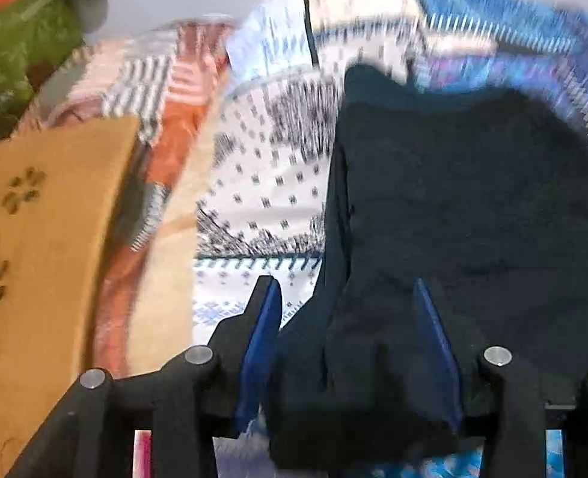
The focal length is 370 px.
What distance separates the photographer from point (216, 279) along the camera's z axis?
273 millimetres

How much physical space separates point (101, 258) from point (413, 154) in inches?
11.86

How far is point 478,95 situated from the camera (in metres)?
0.30

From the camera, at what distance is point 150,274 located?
0.978 feet

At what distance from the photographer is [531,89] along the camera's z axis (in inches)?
12.29

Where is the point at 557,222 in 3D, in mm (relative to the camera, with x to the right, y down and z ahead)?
(180, -6, 207)

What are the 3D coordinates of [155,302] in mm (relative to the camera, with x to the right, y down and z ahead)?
(-108, 51, 270)

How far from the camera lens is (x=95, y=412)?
0.211 feet

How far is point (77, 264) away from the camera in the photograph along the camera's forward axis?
0.32 m

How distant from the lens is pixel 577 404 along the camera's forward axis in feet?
0.19

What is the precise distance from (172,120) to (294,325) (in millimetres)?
407

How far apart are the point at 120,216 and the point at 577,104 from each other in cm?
56.8

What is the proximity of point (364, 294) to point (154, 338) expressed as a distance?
0.501 feet

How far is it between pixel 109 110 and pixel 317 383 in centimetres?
49.6

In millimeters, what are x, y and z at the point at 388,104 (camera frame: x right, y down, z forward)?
(79, -114, 291)

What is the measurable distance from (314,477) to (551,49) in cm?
51.9

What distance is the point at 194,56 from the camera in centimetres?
56.5

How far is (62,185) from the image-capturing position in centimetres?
37.4

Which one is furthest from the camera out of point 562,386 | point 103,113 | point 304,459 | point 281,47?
point 103,113

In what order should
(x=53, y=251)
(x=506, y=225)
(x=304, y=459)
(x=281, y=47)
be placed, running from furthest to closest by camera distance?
(x=281, y=47), (x=53, y=251), (x=506, y=225), (x=304, y=459)

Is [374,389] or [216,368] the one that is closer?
[216,368]

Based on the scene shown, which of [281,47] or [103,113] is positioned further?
[103,113]

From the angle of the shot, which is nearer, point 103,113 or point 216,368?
point 216,368
